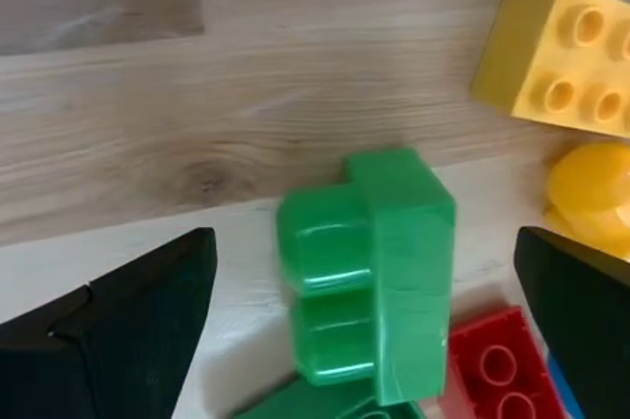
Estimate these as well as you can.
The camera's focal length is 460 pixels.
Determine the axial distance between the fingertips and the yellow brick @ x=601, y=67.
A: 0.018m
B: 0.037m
A
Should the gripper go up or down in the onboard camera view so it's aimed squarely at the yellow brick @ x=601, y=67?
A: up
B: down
A
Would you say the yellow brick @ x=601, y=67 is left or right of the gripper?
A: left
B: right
B
